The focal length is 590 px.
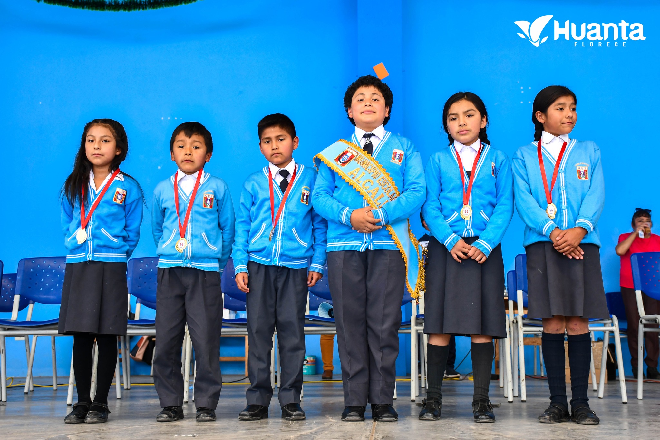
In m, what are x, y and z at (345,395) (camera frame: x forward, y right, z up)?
(2.36, 0.06, -0.70)

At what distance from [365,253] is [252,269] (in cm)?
51

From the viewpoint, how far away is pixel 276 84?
18.6 feet

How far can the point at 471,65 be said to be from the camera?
564cm

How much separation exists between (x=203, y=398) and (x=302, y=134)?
3504mm

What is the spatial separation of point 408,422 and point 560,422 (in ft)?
1.93

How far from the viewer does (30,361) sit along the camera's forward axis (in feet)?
12.8

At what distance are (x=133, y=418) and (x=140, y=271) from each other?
1.69 metres

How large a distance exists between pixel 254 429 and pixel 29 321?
198cm

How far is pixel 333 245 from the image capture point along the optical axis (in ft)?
8.03

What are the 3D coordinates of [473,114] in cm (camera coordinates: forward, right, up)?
(249, 61, 44)

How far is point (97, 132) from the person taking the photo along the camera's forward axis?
8.70ft

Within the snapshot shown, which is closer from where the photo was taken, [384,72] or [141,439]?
[141,439]

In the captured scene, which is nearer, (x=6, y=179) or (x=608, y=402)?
(x=608, y=402)

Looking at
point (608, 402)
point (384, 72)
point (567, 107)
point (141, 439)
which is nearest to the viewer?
point (141, 439)

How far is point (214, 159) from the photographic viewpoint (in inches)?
222

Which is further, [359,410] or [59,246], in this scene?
[59,246]

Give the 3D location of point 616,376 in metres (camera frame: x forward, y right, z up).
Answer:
(5.02, 2.44, -1.33)

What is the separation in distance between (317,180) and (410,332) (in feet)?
4.65

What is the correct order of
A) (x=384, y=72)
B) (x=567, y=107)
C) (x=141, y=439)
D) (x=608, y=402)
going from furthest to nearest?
1. (x=384, y=72)
2. (x=608, y=402)
3. (x=567, y=107)
4. (x=141, y=439)

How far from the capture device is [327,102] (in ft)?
18.4

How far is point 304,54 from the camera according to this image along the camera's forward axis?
18.6ft

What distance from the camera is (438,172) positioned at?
8.21ft
